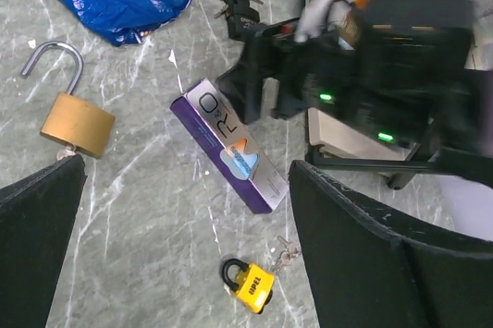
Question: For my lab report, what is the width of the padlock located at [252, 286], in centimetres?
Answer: Somewhere near 4.4 centimetres.

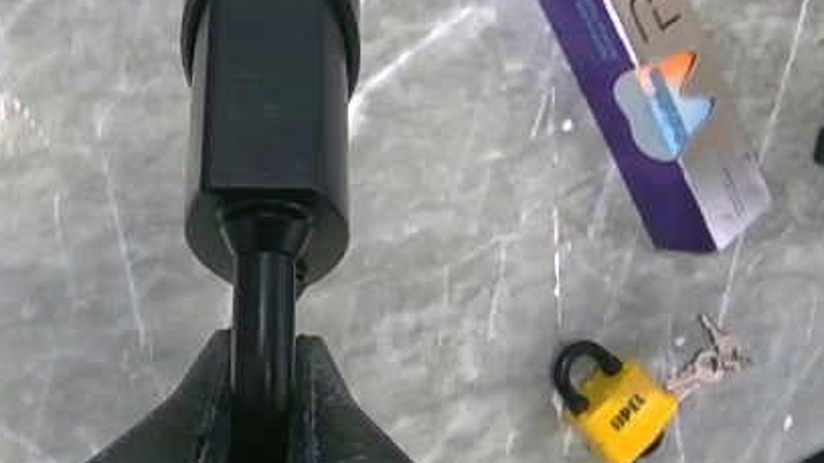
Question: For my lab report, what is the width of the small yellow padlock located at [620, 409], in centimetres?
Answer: Somewhere near 4.5 centimetres.

